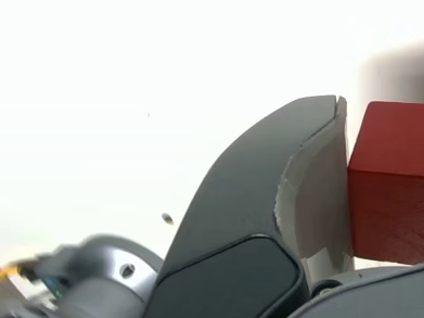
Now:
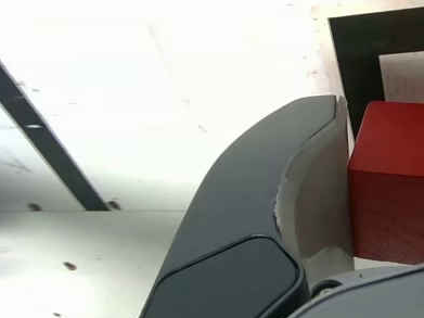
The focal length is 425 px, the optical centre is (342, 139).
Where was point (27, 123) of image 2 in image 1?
hidden
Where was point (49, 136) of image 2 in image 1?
hidden
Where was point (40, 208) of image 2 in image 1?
out of view
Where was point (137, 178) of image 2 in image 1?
out of view
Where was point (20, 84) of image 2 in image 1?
hidden
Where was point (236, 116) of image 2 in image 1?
hidden
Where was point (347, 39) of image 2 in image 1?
out of view
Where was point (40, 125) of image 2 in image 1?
hidden
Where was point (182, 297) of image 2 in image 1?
on the gripper
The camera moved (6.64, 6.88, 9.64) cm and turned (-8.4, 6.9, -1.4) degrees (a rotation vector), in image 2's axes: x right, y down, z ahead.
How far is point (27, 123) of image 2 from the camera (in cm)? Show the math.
Same point in image 1: hidden, so can't triangulate
Estimated depth ≈ 23.3 cm
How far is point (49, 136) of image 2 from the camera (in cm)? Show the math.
Same point in image 1: hidden, so can't triangulate
Estimated depth ≈ 23.7 cm
